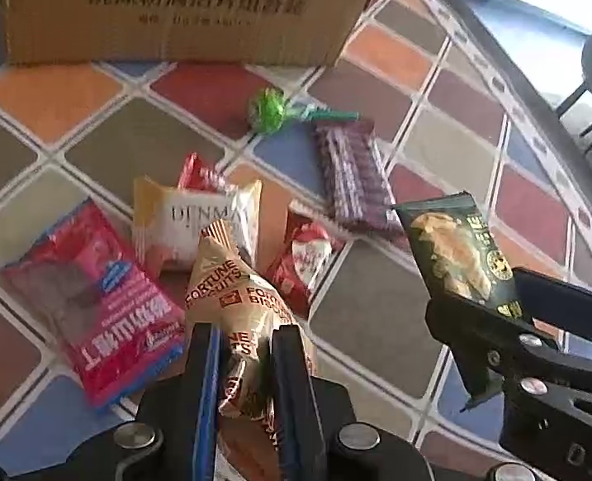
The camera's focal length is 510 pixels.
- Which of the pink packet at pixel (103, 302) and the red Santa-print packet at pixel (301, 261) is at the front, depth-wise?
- the pink packet
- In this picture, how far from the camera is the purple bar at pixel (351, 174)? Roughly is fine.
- 289 mm
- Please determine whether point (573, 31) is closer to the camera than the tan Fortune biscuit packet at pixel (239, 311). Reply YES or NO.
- NO
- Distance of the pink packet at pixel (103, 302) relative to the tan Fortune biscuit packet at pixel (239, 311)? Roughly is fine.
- 88 mm
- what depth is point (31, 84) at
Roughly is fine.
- 263 mm
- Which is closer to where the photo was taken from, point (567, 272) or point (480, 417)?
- point (480, 417)
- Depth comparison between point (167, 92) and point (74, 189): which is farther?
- point (167, 92)
